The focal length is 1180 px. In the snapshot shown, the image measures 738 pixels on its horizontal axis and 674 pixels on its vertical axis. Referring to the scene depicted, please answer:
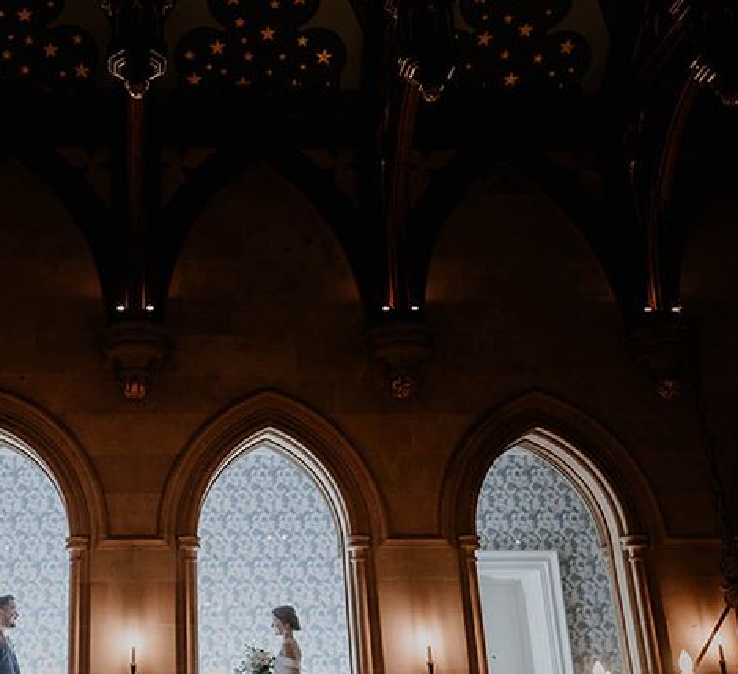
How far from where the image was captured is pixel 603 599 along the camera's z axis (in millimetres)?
10982

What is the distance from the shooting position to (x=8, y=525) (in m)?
10.5

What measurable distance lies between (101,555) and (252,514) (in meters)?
1.54

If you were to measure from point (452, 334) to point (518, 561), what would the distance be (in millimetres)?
2417

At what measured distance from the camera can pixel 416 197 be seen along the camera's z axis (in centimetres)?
1138

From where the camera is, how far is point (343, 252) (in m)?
11.1

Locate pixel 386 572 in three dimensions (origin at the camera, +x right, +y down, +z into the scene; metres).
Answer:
(0.15, 1.96, 9.78)

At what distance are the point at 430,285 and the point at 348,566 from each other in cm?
279

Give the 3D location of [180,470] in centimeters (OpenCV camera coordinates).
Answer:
(-160, 113, 993)

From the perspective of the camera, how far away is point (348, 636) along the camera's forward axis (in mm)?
9817

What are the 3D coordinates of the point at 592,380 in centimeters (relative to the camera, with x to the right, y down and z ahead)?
(202, 40, 1078)

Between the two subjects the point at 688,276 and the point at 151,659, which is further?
the point at 688,276

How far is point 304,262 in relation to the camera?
11.1m

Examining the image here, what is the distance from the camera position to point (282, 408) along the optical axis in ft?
33.8

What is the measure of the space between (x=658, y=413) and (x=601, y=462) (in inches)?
28.2

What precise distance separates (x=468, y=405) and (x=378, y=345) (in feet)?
3.17

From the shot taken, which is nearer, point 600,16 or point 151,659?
point 151,659

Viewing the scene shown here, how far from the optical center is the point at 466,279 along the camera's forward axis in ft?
36.6

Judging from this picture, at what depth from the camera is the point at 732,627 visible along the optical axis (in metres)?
9.85

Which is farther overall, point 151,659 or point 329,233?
point 329,233

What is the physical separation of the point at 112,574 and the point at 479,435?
3.35 metres
